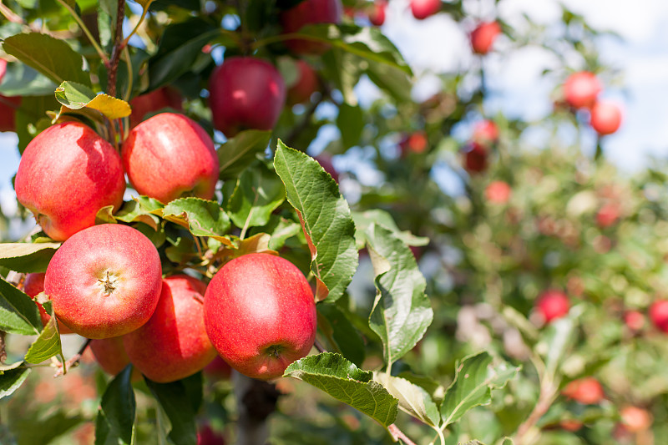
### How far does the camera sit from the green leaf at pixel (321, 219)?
The photo places the green leaf at pixel (321, 219) at a depth of 40.5cm.

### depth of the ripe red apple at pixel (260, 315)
The ripe red apple at pixel (260, 315) sits 37.6cm from the camera.

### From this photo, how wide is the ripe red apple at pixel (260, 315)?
The ripe red apple at pixel (260, 315) has a width of 7.1cm.

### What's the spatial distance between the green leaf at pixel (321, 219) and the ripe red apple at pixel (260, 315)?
From the green leaf at pixel (321, 219) to the ripe red apple at pixel (260, 315) it is 6.9cm.

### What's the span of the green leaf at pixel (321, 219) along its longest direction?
The longest side of the green leaf at pixel (321, 219) is approximately 9.8cm.

